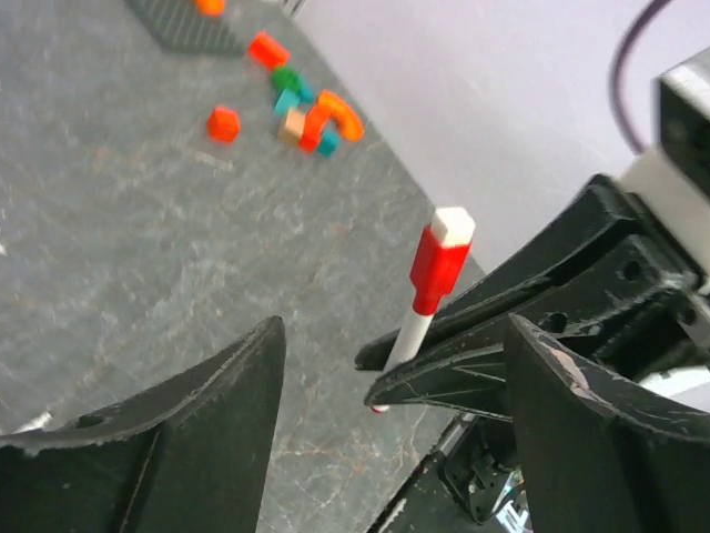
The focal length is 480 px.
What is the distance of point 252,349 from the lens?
0.385 feet

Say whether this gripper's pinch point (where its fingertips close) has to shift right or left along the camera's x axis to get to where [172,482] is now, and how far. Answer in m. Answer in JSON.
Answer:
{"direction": "left", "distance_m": 0.041}

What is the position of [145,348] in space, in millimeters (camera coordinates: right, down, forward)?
(-156, 61, 375)

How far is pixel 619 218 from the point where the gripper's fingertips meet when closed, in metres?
0.094

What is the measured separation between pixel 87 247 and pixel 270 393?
32.2 cm

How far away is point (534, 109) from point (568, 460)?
2.293 ft

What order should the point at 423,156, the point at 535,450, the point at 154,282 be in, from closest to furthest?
the point at 535,450 → the point at 154,282 → the point at 423,156

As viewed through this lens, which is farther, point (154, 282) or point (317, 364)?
point (317, 364)

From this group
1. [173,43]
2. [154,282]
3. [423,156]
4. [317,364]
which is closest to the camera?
[154,282]

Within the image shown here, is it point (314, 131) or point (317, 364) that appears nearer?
point (317, 364)

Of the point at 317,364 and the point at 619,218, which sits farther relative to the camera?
the point at 317,364

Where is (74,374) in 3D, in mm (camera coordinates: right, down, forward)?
(-186, 72, 337)

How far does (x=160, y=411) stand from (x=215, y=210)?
430 millimetres

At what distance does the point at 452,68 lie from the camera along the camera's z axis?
29.46 inches

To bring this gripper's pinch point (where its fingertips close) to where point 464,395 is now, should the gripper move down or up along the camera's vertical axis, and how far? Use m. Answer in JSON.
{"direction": "down", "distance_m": 0.035}

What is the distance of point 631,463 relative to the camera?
64mm

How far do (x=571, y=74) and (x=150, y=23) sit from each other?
55.0cm

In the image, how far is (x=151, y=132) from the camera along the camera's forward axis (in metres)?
0.498

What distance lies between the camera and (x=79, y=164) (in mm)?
427

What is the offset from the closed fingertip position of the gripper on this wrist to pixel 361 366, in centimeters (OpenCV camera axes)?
(-0.9, 2.3, 5.1)

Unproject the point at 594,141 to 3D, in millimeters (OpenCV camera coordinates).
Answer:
(342, -179, 656)

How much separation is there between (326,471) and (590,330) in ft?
0.977

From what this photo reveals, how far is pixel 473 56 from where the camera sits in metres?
0.725

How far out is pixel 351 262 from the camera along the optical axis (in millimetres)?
577

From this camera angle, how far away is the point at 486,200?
2.518 feet

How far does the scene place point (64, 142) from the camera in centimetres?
43.2

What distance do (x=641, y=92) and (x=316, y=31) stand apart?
557 mm
